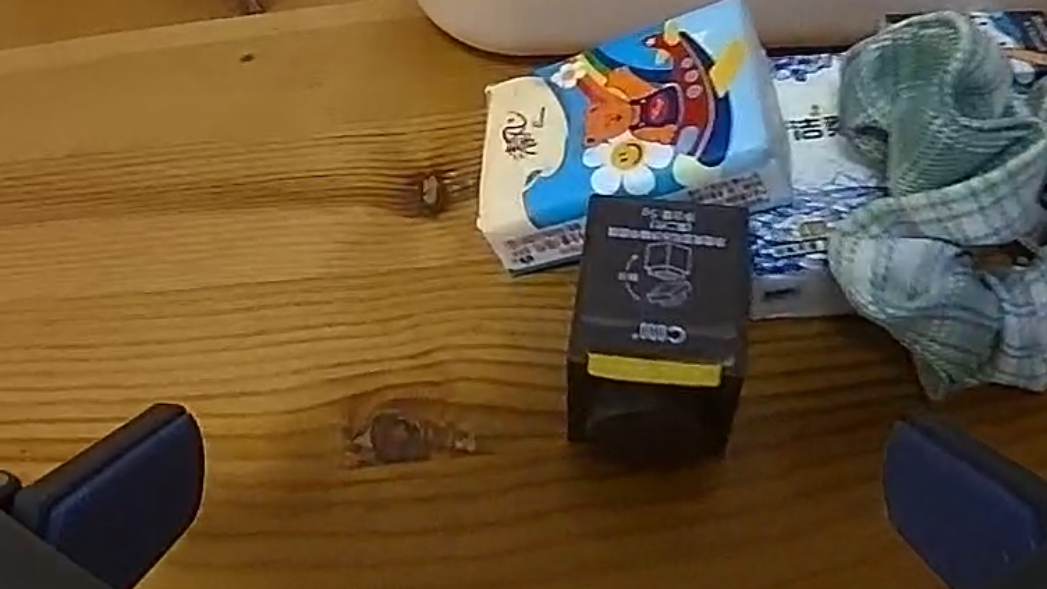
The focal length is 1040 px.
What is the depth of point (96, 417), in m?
0.209
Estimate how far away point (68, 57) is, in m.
0.288
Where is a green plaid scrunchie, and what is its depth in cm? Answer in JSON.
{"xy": [1007, 222], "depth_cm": 17.9}
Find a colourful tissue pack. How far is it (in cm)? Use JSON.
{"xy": [638, 124], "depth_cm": 21.5}
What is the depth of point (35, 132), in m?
0.266
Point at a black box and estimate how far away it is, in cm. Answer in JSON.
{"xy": [659, 333], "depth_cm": 18.5}
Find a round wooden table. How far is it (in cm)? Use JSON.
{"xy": [60, 166], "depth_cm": 25.8}
